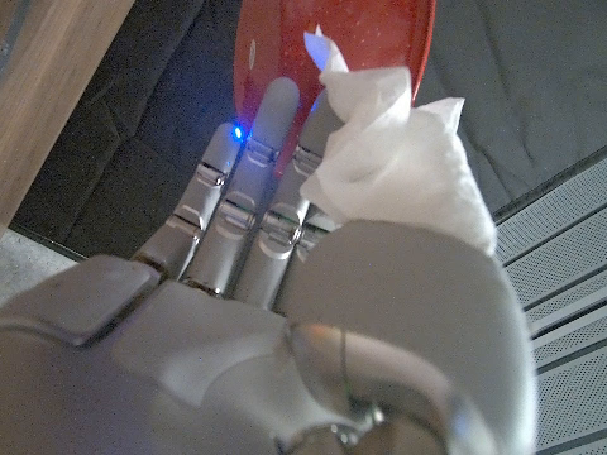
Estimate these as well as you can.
Can you tell if pixel column 104, row 42 is more than 0.2 metres away from the camera?
A: No B: Yes
B
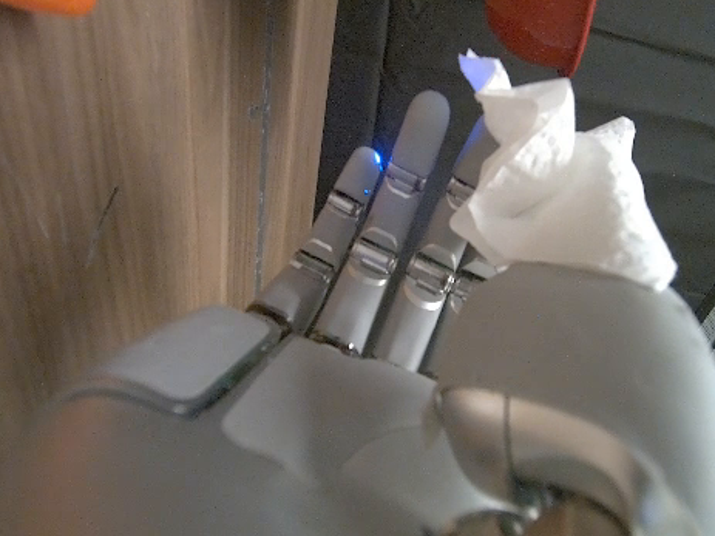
Can you tell if pixel column 184, row 82 is more than 0.1 metres away from the camera?
A: Yes B: No
A
